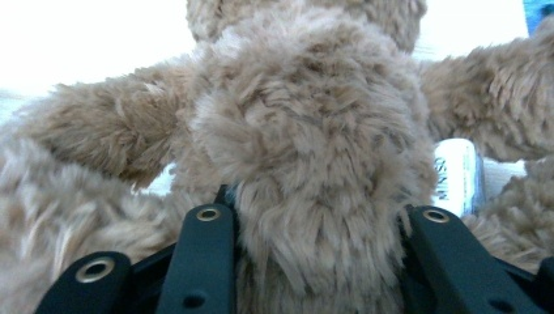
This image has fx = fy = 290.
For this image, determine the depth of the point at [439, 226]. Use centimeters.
7.0 centimeters
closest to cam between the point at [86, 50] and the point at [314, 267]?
the point at [314, 267]
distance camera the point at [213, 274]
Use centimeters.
5.7 centimeters
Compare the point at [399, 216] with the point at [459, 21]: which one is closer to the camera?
the point at [399, 216]
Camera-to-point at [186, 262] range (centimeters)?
6.0 centimeters
